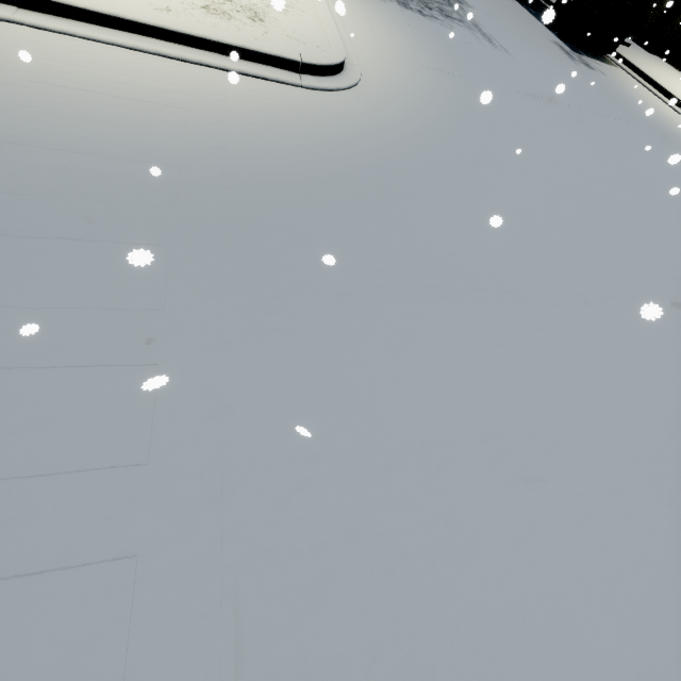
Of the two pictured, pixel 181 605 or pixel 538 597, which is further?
pixel 538 597

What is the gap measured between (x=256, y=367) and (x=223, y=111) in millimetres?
4408

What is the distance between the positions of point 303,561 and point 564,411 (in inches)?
126

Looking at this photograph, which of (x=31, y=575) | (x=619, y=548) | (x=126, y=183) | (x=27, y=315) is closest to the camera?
(x=31, y=575)

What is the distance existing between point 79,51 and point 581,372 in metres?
8.34

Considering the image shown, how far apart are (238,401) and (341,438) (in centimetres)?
94

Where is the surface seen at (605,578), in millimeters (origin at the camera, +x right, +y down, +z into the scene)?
(2293, 2054, 2941)

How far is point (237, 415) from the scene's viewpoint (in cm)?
286

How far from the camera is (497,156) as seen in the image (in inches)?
275

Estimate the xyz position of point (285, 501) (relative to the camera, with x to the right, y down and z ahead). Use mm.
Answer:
(-421, 1237, 2613)

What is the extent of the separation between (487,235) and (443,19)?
11572 mm

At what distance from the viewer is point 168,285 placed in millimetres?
3336

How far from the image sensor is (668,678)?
8.72 feet

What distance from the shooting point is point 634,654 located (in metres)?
2.68

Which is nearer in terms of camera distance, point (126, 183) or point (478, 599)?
point (478, 599)

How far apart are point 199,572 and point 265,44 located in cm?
799

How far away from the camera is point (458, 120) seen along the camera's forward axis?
7.43m

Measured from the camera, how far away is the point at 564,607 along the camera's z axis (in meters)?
2.73

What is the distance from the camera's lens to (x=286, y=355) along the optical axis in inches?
129

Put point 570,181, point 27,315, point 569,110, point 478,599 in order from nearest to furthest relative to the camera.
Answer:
point 478,599, point 27,315, point 570,181, point 569,110

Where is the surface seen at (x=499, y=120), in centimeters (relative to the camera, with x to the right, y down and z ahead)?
(378, -523, 810)

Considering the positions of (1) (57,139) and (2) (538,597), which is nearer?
(2) (538,597)

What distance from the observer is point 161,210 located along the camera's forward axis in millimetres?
3814
